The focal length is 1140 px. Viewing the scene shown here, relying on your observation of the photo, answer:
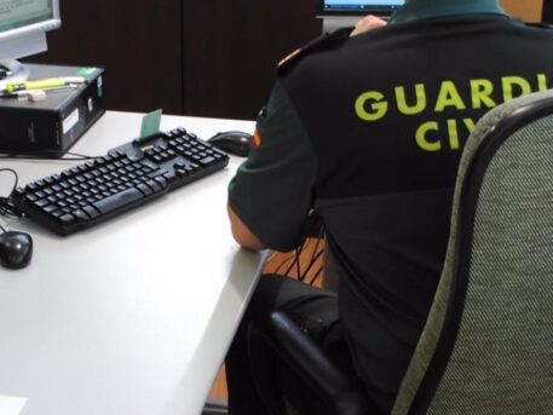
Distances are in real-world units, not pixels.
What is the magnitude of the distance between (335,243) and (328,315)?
0.94ft

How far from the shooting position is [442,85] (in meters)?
1.45

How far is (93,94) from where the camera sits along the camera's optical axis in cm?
229

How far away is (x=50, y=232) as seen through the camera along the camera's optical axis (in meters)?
1.81

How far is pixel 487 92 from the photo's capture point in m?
1.46

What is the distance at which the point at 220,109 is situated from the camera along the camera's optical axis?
3.36 metres

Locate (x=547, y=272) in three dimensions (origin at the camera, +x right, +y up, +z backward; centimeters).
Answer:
(29, -7, -125)

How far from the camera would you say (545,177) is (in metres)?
1.22

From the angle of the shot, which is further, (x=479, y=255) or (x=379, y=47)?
(x=379, y=47)

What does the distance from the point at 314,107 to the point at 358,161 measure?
92 millimetres

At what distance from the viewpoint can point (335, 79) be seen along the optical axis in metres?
1.46

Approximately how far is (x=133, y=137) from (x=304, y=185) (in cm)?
76

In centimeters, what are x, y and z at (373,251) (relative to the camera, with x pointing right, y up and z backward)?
(12, -6, -149)

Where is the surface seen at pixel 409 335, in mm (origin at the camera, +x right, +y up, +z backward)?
(169, -163, -1479)

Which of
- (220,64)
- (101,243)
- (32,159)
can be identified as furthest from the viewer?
(220,64)

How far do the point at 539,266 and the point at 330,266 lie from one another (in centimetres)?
111

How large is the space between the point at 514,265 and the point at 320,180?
1.18 feet

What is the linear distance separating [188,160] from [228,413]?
592 mm

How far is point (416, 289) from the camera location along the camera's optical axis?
57.6 inches

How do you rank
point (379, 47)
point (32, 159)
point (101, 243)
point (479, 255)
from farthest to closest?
point (32, 159) → point (101, 243) → point (379, 47) → point (479, 255)

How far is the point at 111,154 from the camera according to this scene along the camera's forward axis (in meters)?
2.03

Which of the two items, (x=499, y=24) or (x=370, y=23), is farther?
(x=370, y=23)

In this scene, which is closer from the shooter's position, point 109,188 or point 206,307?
point 206,307
